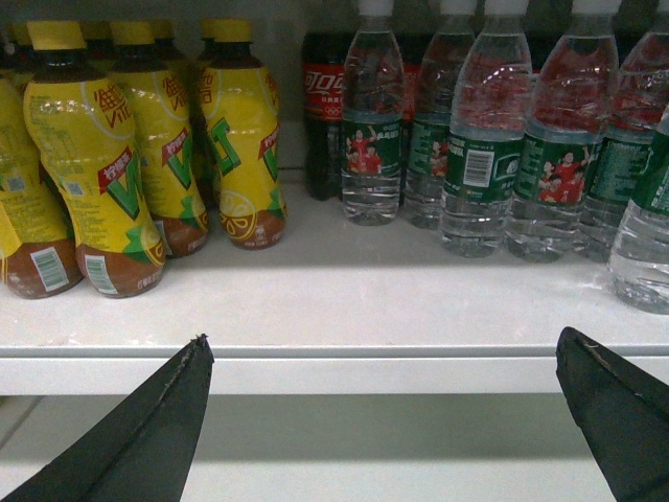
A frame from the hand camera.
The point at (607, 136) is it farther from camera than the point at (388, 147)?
No
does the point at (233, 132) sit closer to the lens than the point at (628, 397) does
No
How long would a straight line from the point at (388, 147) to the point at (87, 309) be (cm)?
About 31.1 cm
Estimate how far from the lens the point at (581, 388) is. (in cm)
About 9.1 cm
